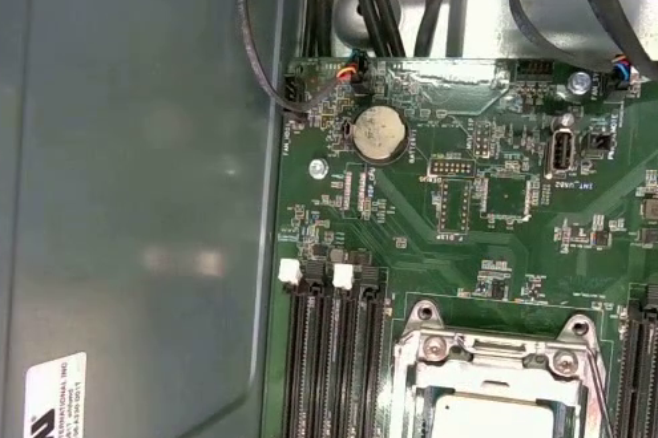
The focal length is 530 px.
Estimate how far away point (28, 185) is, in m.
0.095
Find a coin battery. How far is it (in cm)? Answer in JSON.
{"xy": [376, 134], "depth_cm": 19.6}
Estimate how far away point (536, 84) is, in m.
0.190
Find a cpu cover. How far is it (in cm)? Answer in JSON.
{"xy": [496, 429], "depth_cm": 18.7}
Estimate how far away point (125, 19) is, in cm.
11.7
